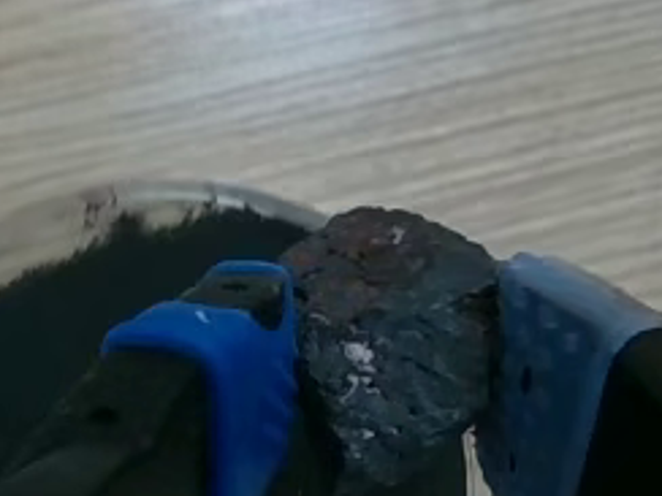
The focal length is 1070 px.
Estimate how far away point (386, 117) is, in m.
0.158
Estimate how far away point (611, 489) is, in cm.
11.2
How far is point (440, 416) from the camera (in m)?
0.135
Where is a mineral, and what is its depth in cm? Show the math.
Location: (392, 329)
Endpoints: (365, 208), (441, 445)
Apparent span = √((441 - 365)² + (445 - 208)²) = 249 px
Actual span ≈ 3.4 cm
Depth = focal length · actual span / apparent span = 1070 · 3.4 / 249 = 14.6 cm
